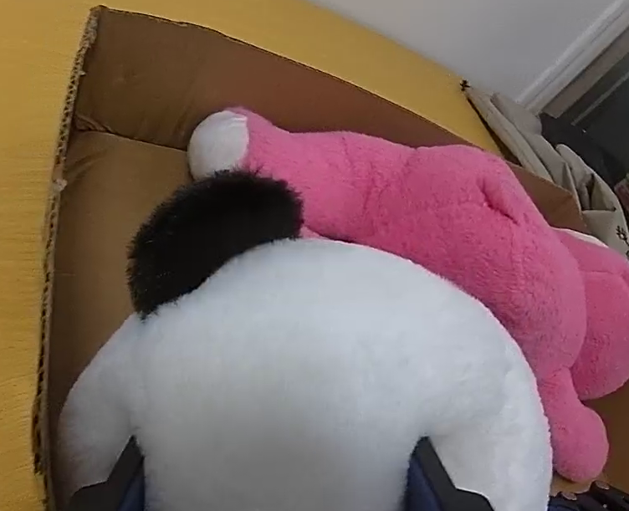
How far away does pixel column 321, row 229 sit from the point where this was shot, in cm?
Approximately 25.3cm
Compute the norm of the vector from pixel column 416, row 393 to pixel column 321, row 29. Measure in cm.
Approximately 59.1cm
What's the range from the camera to pixel column 185, row 108, in cm?
Approximately 28.1cm
Compared to pixel column 416, row 393, how much farther from the lens is pixel column 493, row 28, in cm?
Approximately 66.3cm
Determine whether pixel column 321, row 29 or pixel column 364, row 350 is closer to the camera.
Pixel column 364, row 350
Distance from pixel column 185, row 108 to pixel column 364, row 350, in cm?
Approximately 22.1cm
Depth estimate for pixel column 350, row 34, please. Measure in cm.
Approximately 65.3cm
What is the true 3D distance from pixel column 493, row 28 to pixel column 321, row 229, in cm?
Approximately 70.2cm
